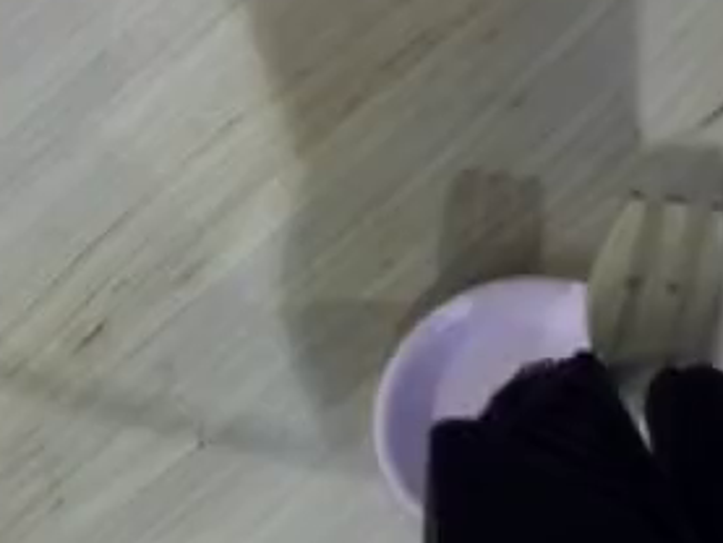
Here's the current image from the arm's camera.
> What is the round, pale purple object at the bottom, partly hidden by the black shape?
a plate or shallow bowl
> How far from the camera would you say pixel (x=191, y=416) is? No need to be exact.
From the viewpoint of this photo, pixel (x=191, y=416) is 0.25 meters away.
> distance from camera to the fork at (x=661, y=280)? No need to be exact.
From the lens, the fork at (x=661, y=280) is about 0.19 meters away.
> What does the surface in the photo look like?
pale, wood-grained surface
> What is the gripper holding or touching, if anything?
a fork
